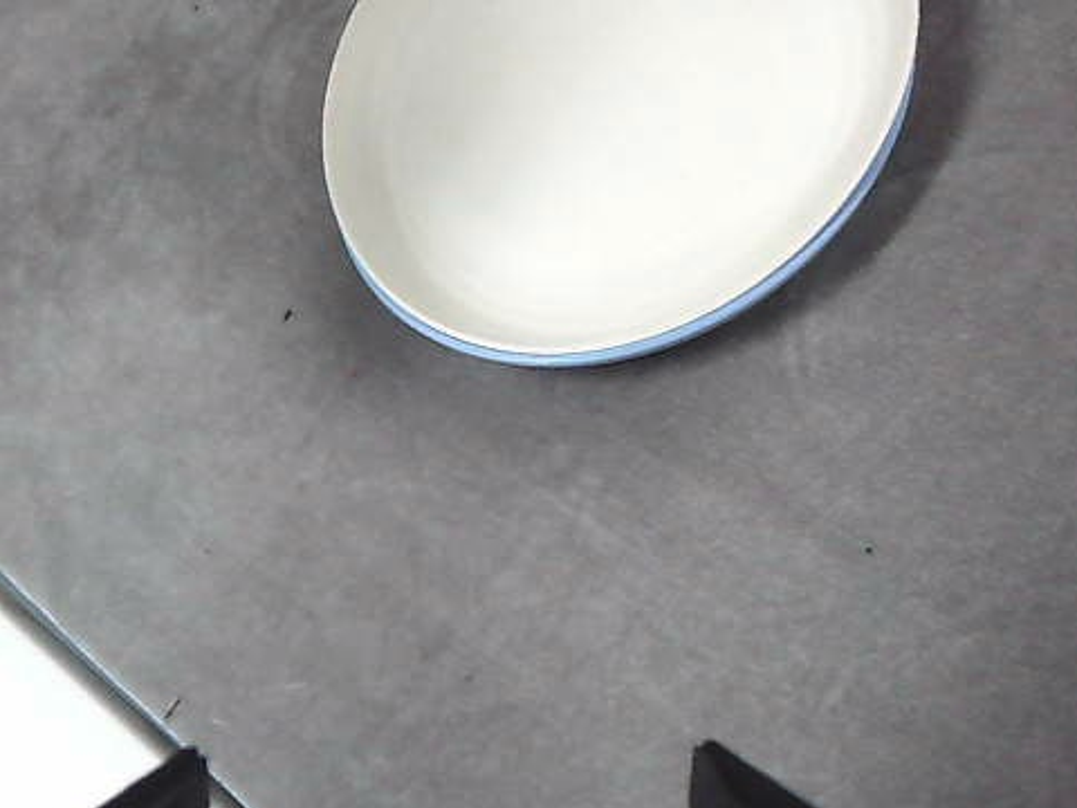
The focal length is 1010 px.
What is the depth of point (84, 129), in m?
0.473
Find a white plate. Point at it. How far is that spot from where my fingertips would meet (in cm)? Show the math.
Where the fingertips would meet: pixel (454, 778), depth ≈ 12.3 cm
White plate: pixel (571, 180), depth ≈ 36.4 cm
Ahead = object depth - fingertip depth = 36.4 - 12.3 = 24.1 cm
Right of the fingertips ≈ 4.4 cm
Down from the fingertips ≈ -15.7 cm
Distance = √(ahead² + right² + down²) = √(24.1² + 4.4² + (-15.7)²) = 29.1 cm
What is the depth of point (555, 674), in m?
0.319
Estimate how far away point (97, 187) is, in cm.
45.9
